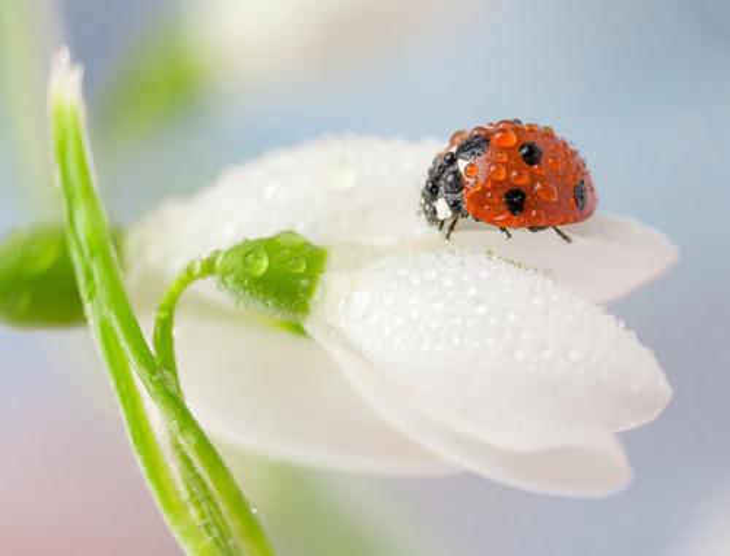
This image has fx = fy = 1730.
Can you measure the white flower petal at (380, 215) to the ladybug red shell at (508, 180)? Answer in a sentence.
The 3D distance between the white flower petal at (380, 215) and the ladybug red shell at (508, 180) comes to 0.009 meters.
Need to know how long the white flower petal at (380, 215) is before moving on. Answer in a sentence.
The longest side of the white flower petal at (380, 215) is approximately 0.024 meters.
Let me know the depth of the thin stem at (133, 362). Answer in a sentence.
The thin stem at (133, 362) sits 0.067 meters from the camera.
Tell me the distance between the camera and the ladybug red shell. Answer in a sentence.
The z-distance from the camera to the ladybug red shell is 0.068 meters.
